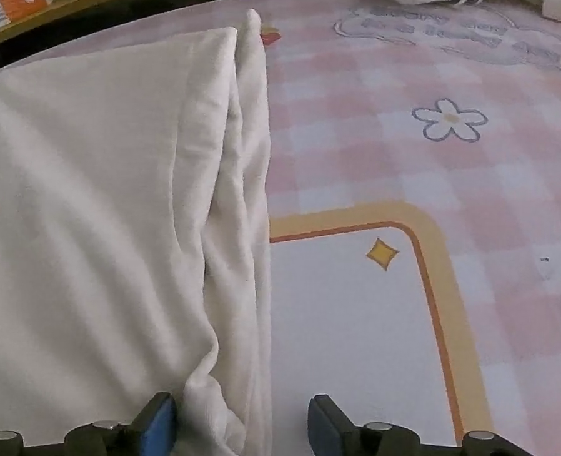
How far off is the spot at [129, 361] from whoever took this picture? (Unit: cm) 14.5 centimetres
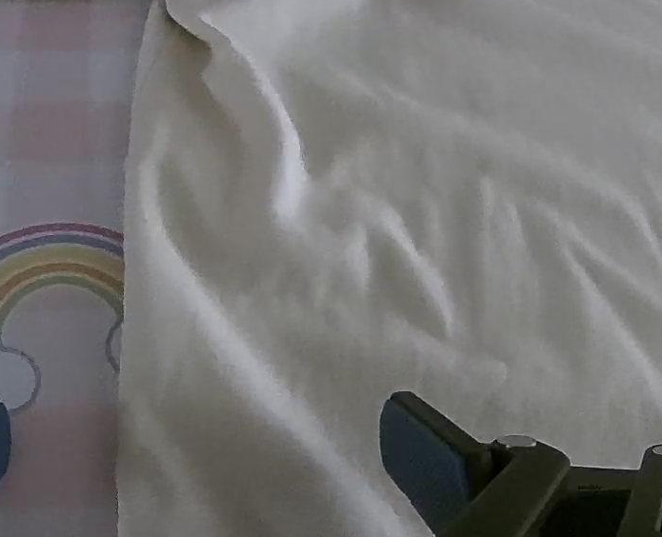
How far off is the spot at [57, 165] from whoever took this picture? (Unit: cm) 19.4 centimetres
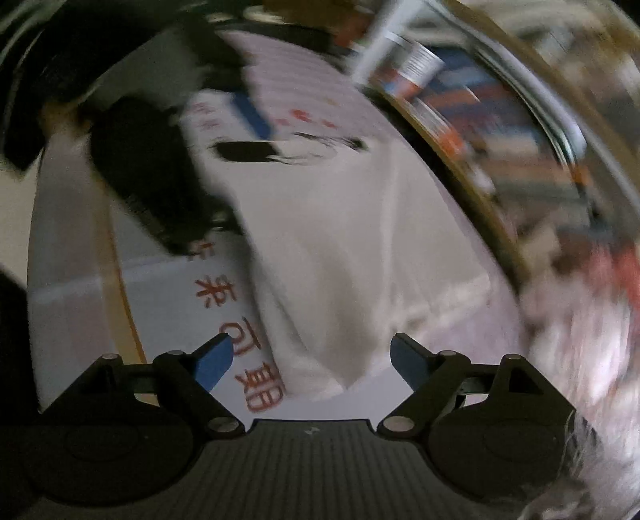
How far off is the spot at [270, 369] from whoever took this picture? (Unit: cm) 18.2 centimetres
